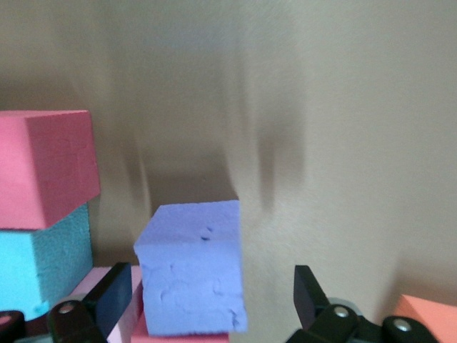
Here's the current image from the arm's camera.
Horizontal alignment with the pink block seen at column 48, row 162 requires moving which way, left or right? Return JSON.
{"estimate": "left"}

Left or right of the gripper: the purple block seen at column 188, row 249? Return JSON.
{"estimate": "left"}

